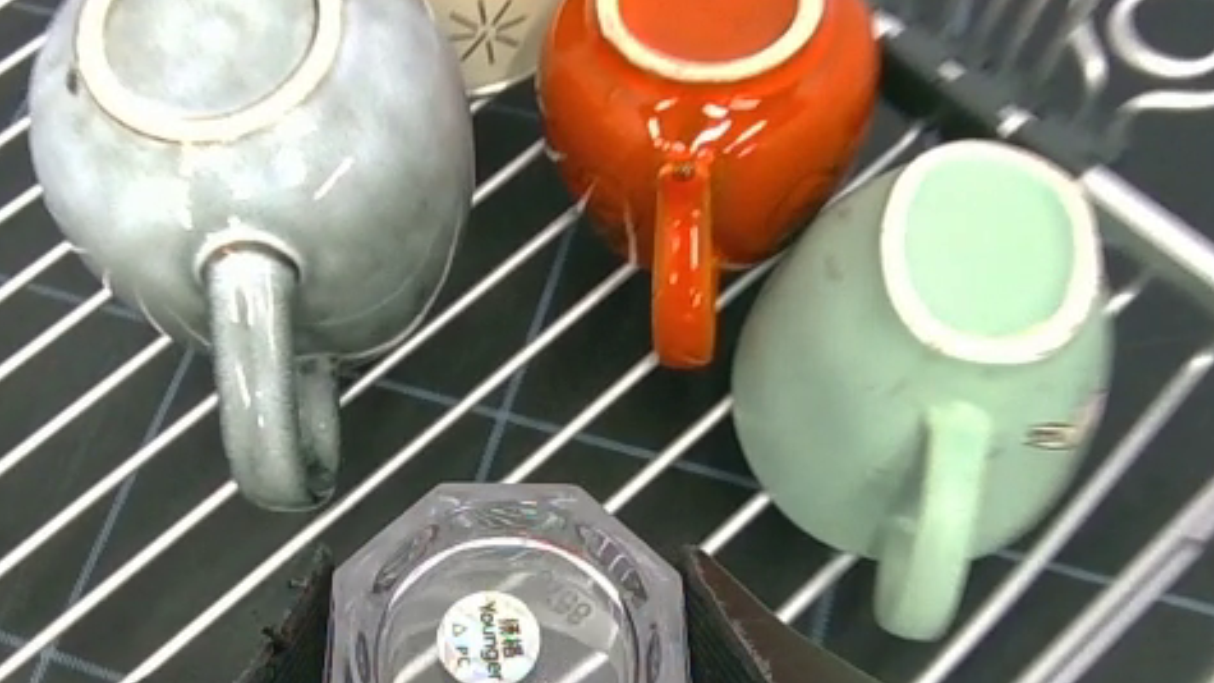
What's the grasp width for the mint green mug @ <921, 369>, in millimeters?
90 millimeters
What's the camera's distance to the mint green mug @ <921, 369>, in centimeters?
19.3 centimeters
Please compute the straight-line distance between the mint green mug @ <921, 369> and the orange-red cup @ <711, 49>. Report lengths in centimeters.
8.5 centimeters
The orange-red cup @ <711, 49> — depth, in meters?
0.220 meters
